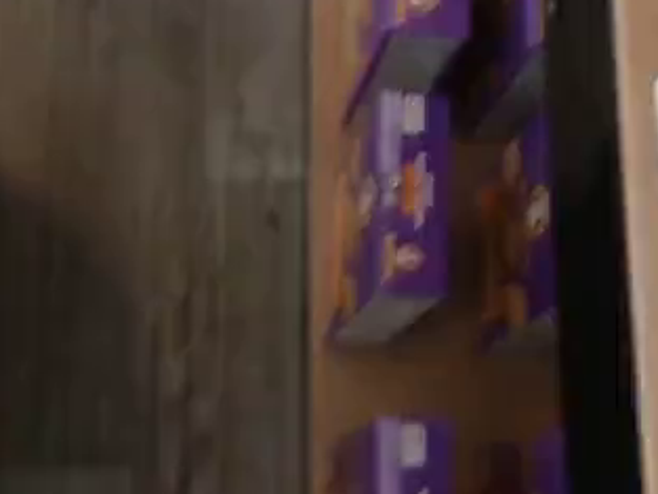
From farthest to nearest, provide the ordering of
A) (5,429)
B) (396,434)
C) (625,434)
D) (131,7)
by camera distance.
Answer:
(131,7) → (5,429) → (396,434) → (625,434)

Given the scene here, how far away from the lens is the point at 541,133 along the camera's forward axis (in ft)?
2.885

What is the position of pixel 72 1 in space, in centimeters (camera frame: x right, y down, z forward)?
(-23.1, -22.1, 112.0)

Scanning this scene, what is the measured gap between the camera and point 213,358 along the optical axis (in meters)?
1.063

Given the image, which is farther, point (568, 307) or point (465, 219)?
point (465, 219)

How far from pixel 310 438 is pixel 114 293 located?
8.17 inches

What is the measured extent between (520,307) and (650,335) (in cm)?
56.0

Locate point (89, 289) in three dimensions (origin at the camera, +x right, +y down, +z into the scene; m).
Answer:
(-0.202, 0.036, 1.059)

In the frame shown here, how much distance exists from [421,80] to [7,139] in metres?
0.375

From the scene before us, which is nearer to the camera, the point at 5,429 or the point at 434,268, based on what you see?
the point at 434,268

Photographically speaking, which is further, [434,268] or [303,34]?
[303,34]

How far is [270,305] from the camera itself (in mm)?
1081

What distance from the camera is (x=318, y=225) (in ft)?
3.393

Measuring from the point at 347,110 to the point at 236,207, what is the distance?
5.65 inches

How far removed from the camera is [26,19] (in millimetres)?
1108

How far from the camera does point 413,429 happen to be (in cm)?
79.4

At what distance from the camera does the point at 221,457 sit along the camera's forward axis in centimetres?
104.4

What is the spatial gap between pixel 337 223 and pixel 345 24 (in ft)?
0.562

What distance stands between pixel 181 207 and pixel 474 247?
253 mm

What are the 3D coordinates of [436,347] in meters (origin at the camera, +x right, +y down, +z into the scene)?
(0.084, 0.079, 1.014)

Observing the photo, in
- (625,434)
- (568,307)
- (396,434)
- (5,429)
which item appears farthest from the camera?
(5,429)

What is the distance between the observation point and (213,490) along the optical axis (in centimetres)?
103.6

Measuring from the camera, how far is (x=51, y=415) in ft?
3.377
